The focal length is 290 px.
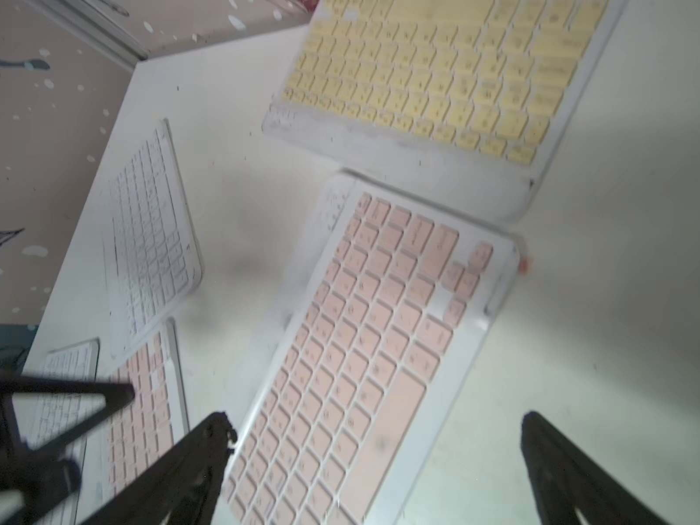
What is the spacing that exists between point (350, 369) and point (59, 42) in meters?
0.65

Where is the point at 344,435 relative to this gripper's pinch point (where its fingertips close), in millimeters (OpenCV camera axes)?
(-12, 53, 96)

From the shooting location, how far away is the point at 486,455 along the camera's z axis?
0.15m

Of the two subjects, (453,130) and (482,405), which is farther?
(453,130)

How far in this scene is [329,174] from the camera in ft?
0.78

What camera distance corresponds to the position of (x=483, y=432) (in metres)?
0.15

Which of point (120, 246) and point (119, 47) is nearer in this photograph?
point (120, 246)

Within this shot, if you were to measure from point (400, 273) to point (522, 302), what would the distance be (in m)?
0.07

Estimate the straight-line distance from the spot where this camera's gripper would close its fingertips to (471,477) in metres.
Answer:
0.10

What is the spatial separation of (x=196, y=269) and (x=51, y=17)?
0.48 metres

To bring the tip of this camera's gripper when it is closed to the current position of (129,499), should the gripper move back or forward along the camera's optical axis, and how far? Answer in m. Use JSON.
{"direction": "back", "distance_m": 0.027}

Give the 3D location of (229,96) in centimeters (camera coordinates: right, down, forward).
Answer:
(-13.5, -17.5, 34.3)

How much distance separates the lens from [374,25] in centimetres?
24.9

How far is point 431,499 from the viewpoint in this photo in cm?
15.8

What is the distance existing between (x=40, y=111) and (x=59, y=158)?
6.3cm

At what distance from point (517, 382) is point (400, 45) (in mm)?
238

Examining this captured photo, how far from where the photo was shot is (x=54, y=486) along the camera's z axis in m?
0.12

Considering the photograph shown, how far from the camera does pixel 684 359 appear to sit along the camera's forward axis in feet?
0.38

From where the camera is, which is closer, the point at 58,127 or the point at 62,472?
the point at 62,472

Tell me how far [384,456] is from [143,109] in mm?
524

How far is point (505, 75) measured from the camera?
0.592 feet

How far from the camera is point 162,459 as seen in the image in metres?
0.08

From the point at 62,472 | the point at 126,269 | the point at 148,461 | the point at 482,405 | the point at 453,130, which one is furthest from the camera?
the point at 126,269

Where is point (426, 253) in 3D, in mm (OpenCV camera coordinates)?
(49, -5, 181)

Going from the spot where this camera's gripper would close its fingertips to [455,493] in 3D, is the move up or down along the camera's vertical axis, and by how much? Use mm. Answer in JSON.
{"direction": "down", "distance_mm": 64}

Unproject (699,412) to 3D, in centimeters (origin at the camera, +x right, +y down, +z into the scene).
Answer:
(14.6, 5.9, 11.2)

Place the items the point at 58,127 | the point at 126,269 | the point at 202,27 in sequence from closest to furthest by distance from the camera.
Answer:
the point at 126,269 → the point at 202,27 → the point at 58,127
